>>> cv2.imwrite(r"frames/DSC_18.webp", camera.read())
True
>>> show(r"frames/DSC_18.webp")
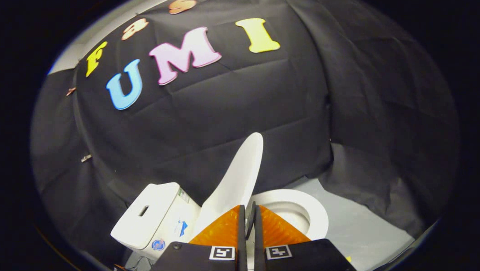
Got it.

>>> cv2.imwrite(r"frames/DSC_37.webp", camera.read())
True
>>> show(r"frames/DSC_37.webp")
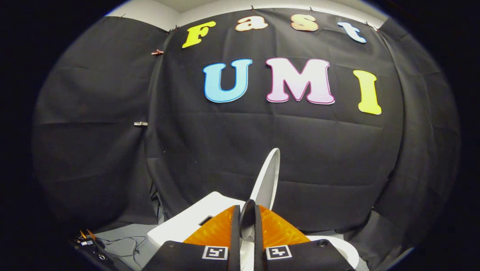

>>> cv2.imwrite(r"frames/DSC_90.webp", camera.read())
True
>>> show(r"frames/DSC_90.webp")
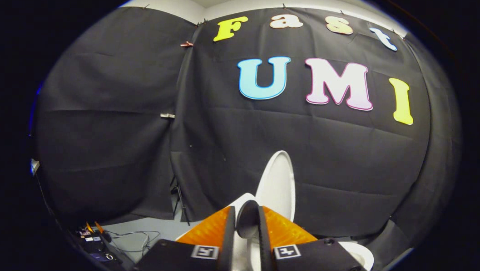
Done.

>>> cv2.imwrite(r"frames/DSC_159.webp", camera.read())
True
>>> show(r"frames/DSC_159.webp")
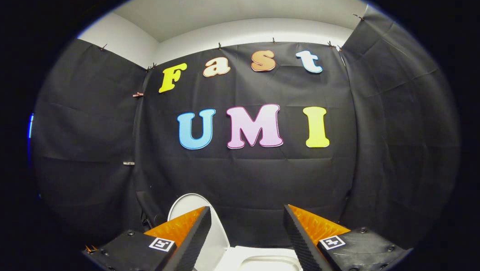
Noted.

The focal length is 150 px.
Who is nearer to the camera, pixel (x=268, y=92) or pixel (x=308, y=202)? pixel (x=308, y=202)
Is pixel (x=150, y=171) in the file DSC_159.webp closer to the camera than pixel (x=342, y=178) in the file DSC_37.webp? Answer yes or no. no
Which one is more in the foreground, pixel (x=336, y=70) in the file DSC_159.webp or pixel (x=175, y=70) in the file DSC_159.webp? pixel (x=336, y=70) in the file DSC_159.webp
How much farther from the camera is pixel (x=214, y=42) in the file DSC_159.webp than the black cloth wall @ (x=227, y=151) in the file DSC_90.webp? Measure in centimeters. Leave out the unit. 47.0
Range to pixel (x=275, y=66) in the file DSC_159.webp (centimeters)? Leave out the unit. 108.4
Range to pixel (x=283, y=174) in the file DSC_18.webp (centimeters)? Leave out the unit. 87.4
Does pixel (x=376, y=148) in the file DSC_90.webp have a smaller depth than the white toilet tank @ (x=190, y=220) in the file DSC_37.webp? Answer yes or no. no
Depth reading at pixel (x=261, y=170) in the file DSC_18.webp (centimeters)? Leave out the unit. 83.6
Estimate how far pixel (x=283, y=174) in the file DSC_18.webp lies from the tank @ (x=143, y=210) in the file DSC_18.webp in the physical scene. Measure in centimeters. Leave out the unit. 79.0
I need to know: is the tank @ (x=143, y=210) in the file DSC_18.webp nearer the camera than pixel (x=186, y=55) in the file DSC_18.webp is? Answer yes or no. yes
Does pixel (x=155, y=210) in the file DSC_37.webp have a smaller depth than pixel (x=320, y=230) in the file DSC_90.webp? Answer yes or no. no
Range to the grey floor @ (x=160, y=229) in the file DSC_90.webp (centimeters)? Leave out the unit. 84.9
